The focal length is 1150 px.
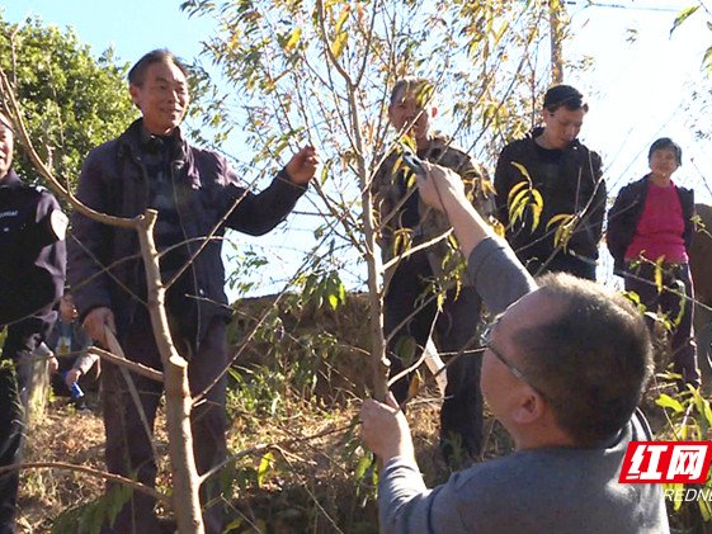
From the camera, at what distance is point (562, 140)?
5333mm

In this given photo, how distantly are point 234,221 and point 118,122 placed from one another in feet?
25.0

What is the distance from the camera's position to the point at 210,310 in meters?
3.87

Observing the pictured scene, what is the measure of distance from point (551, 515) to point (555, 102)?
359 cm

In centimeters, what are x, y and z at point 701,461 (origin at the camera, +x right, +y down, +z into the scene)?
(105, 59, 350)

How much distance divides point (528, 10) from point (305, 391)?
353 centimetres

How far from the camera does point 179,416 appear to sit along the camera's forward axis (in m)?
2.78

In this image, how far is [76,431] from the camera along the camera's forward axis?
23.8 feet

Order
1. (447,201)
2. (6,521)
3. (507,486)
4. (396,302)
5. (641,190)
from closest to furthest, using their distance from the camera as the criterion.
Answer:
1. (507,486)
2. (447,201)
3. (6,521)
4. (396,302)
5. (641,190)

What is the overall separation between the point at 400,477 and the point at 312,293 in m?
1.11

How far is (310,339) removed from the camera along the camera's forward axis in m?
3.56

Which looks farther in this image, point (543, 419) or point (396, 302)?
point (396, 302)

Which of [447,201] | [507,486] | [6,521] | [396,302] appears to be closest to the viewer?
[507,486]

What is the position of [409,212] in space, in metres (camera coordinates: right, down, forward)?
(0.23, -0.23, 4.88)

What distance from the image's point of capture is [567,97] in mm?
5235

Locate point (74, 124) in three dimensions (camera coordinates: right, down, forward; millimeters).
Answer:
(-2551, -1287, 10409)

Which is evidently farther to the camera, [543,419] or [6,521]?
[6,521]

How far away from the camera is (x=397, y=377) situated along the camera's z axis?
2931 millimetres

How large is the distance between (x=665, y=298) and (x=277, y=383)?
3.50 m

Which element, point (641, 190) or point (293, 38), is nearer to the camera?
point (293, 38)

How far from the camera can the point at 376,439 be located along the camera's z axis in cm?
234

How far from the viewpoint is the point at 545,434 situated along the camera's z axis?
2009 millimetres

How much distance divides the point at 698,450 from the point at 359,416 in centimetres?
131
